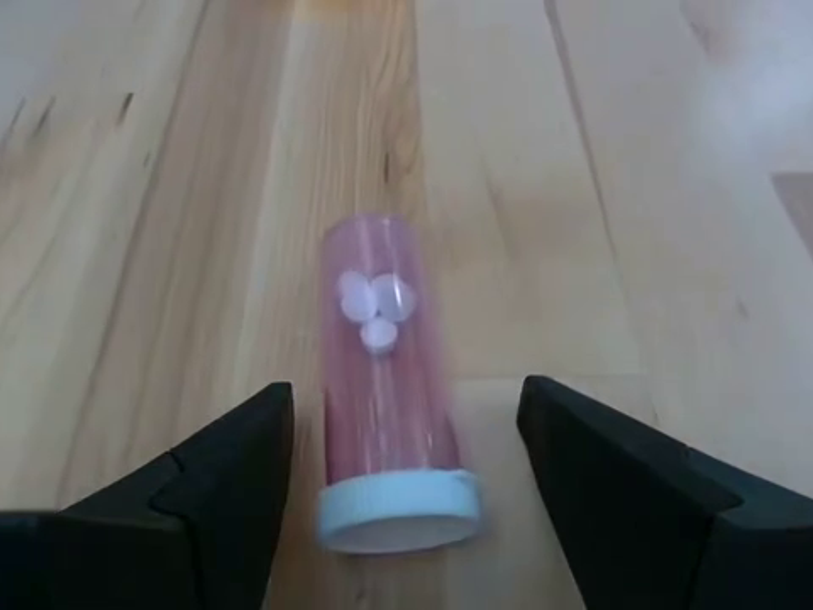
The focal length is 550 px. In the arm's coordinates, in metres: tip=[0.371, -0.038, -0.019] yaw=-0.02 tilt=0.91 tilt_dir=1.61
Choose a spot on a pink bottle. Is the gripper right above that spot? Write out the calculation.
Pink bottle: at (387, 382)
Going straight down, the gripper lands at: (408, 405)
Offset right in the picture: about -0.004 m
Offset up in the picture: about -0.004 m
Picture right, in the arm's axes = (cos(yaw), sin(yaw)) = (cos(-0.02), sin(-0.02)) = (1.000, -0.020)
Picture up, in the arm's axes = (-sin(yaw), cos(yaw)) = (0.020, 1.000)
Move = offset right * picture right + offset up * picture up = -0.004 * (1.000, -0.020) + (-0.004) * (0.020, 1.000) = (-0.004, -0.004) m
New position = tip + move = (0.371, -0.038) + (-0.004, -0.004) = (0.367, -0.042) m
Distance to move = sqrt((-0.004)^2 + (-0.004)^2) = 0.006 m
Lined up (within 0.02 m)? 0.006 < 0.02, so yes
